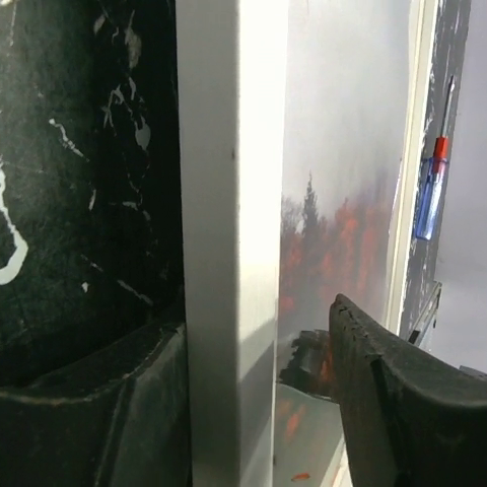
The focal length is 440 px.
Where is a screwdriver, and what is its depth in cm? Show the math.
Pixel: (433, 164)
Opposite edges: (420, 238), (452, 76)
Span in pixels = √((452 − 420)² + (238 − 76)²) = 165 px
Physical span ≈ 19.4 cm
Depth = focal length × physical span ÷ span in pixels = 440 × 19.4 ÷ 165 = 51.7 cm
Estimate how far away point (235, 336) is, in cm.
10.4
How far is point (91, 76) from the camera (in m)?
0.102
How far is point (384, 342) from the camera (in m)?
0.097
